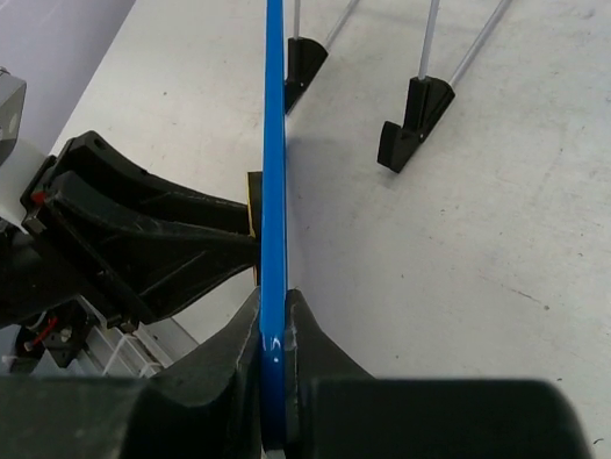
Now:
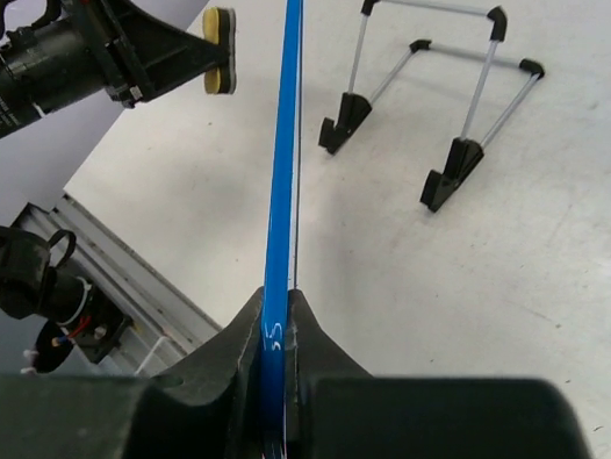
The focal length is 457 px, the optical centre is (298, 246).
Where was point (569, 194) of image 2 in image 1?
[559, 135]
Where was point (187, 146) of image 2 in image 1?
[143, 122]
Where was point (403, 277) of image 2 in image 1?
[364, 255]
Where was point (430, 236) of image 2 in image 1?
[394, 203]
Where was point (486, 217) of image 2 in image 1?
[458, 174]
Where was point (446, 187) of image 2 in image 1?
[407, 141]
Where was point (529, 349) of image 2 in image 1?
[511, 338]
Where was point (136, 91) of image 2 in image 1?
moved
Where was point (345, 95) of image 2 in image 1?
[291, 42]
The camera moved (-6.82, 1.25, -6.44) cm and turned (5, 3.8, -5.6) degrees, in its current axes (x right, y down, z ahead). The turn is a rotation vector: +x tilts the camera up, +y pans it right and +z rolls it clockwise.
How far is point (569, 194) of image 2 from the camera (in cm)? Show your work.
Match in image 1: (559, 135)
Lens distortion: small
Without the rotation = (559, 135) rotated by (-5, -3.8, 5.6) degrees = (524, 203)
Shift in x = 524 - 569 = -45 px
Pixels from centre = 524 - 298 = 226 px
Depth = (focal length * move right - pixels from centre * move ahead) / shift = (457 * (-6.82) - 226 * (-6.44)) / (-45) = (-3116.74 - (-1455.44)) / (-45) = -1661.3 / (-45) = 36.9 cm
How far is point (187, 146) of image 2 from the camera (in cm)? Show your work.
Match in image 1: (143, 122)
Lens distortion: small
Without the rotation = (143, 122) rotated by (-5, -3.8, 5.6) degrees = (123, 146)
Shift in x = 123 - 187 = -64 px
Pixels from centre = 123 - 298 = -175 px
Depth = (focal length * move right - pixels from centre * move ahead) / shift = (457 * (-6.82) - (-175) * (-6.44)) / (-64) = (-3116.74 - 1127) / (-64) = -4243.74 / (-64) = 66.3 cm
